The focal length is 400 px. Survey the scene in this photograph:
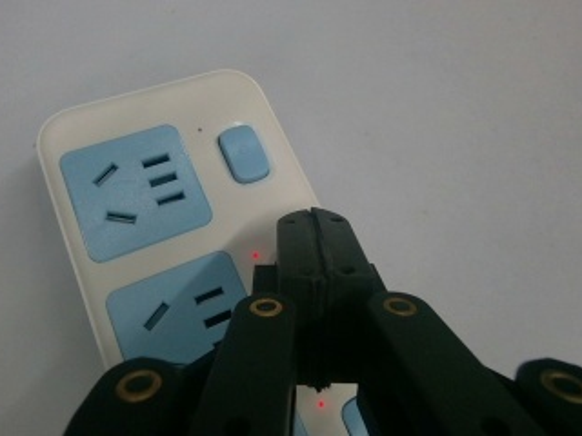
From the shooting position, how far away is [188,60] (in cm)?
16.0

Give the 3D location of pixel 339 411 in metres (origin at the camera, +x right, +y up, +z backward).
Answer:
(0.010, -0.043, -0.087)

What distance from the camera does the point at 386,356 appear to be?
2.44 inches

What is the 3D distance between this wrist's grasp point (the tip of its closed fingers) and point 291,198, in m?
0.016

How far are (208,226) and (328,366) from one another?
53 millimetres

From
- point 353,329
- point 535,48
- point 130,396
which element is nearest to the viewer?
point 130,396

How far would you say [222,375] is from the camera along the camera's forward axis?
0.179 feet

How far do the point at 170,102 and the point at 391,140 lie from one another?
0.092 metres

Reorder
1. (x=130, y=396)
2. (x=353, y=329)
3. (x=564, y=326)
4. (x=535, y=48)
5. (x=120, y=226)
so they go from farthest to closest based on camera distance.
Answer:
(x=535, y=48) → (x=564, y=326) → (x=120, y=226) → (x=353, y=329) → (x=130, y=396)

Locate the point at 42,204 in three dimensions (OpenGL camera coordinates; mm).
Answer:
(-85, 5, -131)

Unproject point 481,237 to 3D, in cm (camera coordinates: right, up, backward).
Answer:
(7.6, -0.8, -16.2)

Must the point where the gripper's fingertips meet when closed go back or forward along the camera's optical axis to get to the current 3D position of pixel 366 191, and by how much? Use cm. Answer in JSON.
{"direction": "forward", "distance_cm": 4.4}

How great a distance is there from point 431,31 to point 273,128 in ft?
0.374

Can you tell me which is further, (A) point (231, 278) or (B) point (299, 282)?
(A) point (231, 278)

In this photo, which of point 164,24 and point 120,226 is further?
point 164,24

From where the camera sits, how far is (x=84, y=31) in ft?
0.507

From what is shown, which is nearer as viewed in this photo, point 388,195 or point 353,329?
point 353,329

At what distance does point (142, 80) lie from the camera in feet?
0.502

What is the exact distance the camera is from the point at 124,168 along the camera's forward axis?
11.1cm

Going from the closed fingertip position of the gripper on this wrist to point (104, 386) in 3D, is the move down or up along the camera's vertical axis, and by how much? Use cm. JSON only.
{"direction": "down", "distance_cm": 1.6}

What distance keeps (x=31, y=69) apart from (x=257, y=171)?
0.102m

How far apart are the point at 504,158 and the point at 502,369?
8.8 cm

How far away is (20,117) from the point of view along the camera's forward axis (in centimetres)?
13.9

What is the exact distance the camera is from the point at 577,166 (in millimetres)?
183

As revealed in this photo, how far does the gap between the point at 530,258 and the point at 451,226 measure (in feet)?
0.115

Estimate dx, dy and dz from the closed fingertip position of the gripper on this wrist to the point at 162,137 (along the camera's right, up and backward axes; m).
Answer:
(-0.043, 0.032, -0.003)

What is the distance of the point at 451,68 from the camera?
0.612 feet
